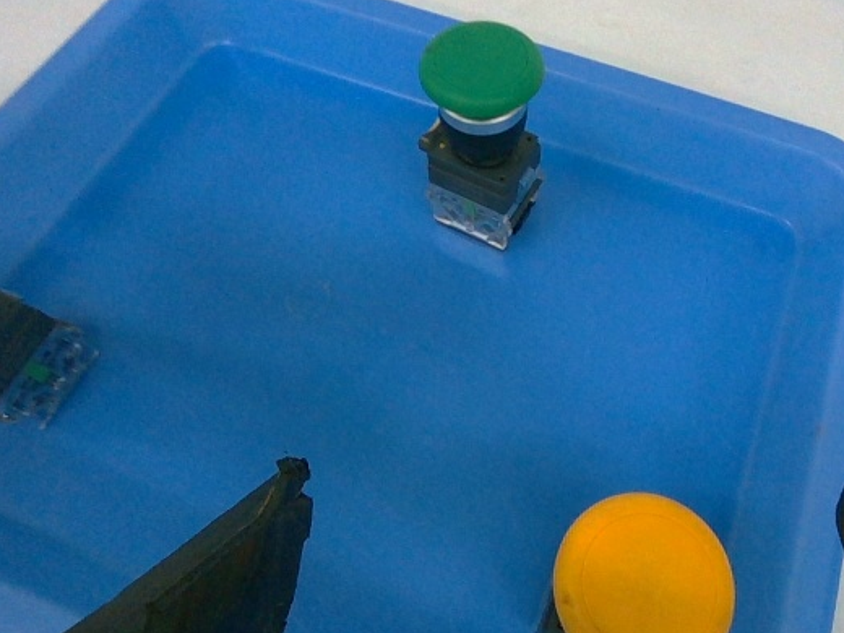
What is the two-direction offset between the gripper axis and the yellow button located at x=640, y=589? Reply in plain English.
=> In the gripper frame, pointing the fingers straight at the yellow button located at x=640, y=589 calls for a shift of 1.8 cm right and 4.6 cm down.
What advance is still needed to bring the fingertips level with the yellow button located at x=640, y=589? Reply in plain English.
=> The remaining forward travel before the fingers are even with the yellow button located at x=640, y=589 is 1.9 cm.
